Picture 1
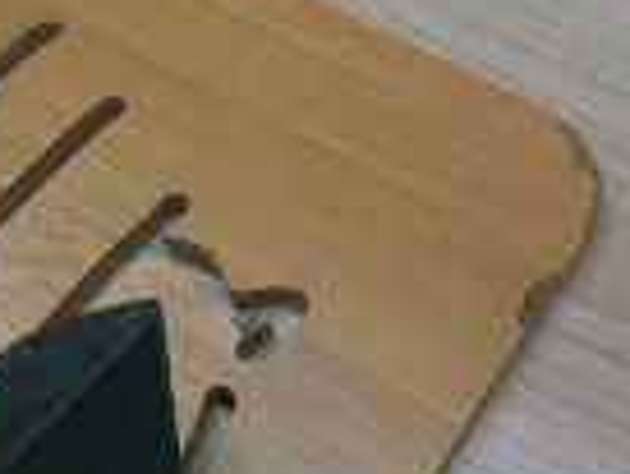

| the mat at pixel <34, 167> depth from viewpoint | 13 cm |
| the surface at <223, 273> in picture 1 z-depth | 12 cm |
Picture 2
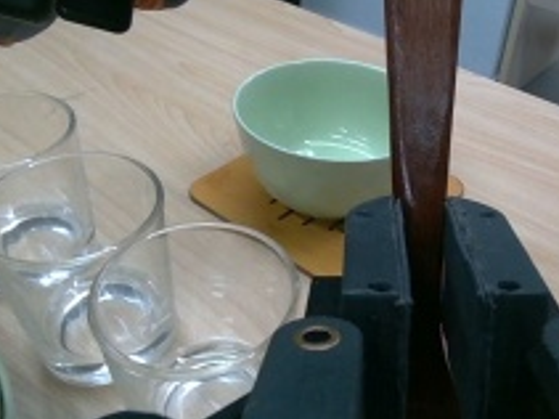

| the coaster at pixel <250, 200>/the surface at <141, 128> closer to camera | the coaster at pixel <250, 200> |
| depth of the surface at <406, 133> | 9 cm |
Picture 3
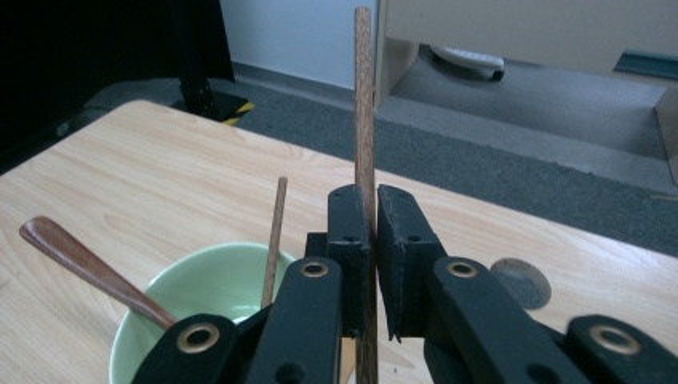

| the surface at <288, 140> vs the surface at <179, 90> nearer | the surface at <288, 140> |
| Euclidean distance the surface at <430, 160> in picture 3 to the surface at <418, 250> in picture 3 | 129 cm |
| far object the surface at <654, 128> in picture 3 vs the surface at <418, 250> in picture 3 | the surface at <654, 128> in picture 3 |
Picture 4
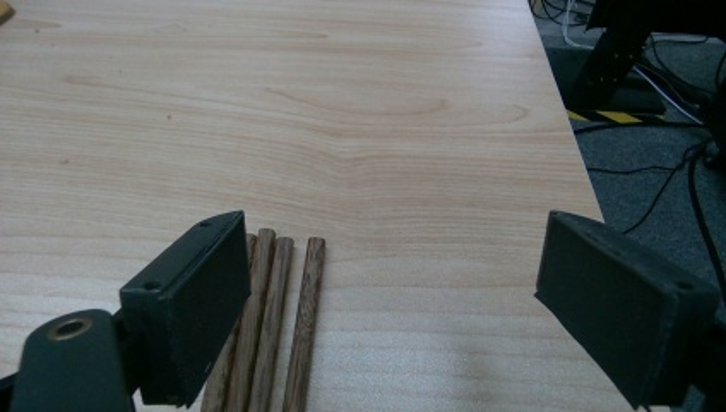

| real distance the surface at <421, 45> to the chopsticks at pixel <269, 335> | 19 cm |
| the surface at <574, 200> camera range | 16 cm |
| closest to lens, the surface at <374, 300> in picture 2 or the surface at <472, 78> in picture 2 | the surface at <374, 300> in picture 2 |
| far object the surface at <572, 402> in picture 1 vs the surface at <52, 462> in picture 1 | the surface at <572, 402> in picture 1 |
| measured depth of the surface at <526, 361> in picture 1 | 11 cm |
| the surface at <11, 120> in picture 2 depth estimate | 33 cm |
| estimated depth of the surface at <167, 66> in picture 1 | 13 cm |
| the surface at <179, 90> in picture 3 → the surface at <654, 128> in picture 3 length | 210 cm |
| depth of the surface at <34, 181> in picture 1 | 13 cm |
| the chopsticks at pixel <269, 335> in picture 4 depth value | 12 cm |
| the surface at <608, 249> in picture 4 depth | 7 cm |
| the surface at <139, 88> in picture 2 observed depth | 50 cm |
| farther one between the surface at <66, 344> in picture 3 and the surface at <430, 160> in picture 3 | the surface at <430, 160> in picture 3 |
